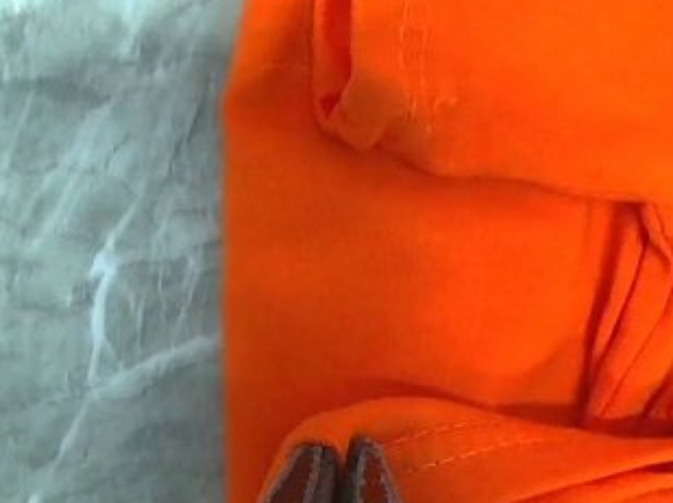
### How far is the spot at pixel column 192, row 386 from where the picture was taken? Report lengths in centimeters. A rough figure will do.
Approx. 16 cm

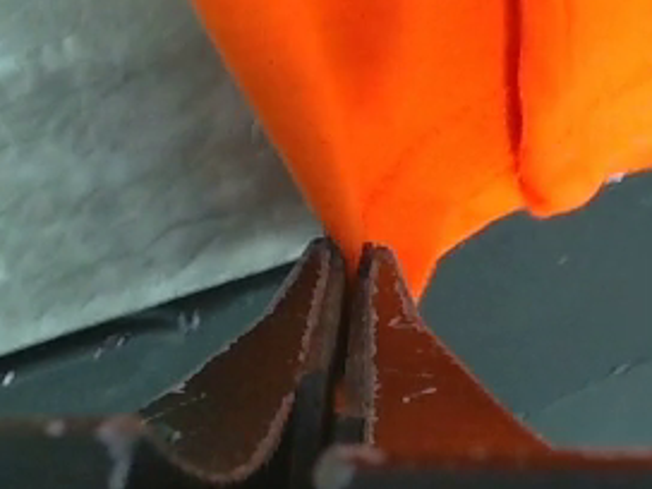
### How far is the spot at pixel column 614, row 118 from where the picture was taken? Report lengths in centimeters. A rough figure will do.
Approx. 19 cm

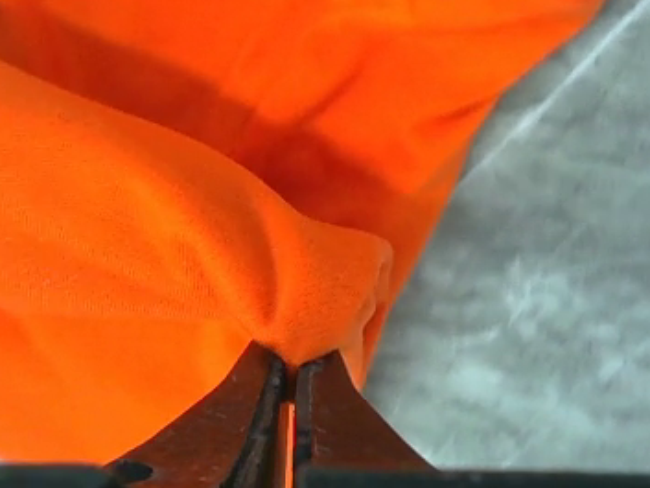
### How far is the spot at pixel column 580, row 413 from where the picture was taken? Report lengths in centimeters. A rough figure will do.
Approx. 23 cm

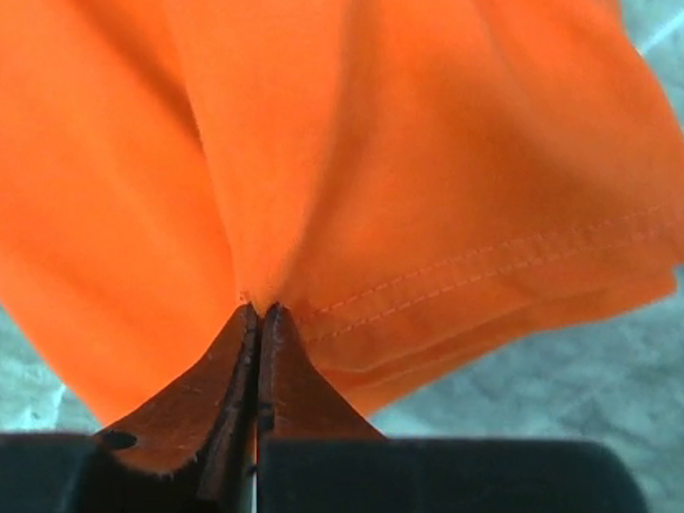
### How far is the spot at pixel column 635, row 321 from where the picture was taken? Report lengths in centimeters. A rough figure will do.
Approx. 19 cm

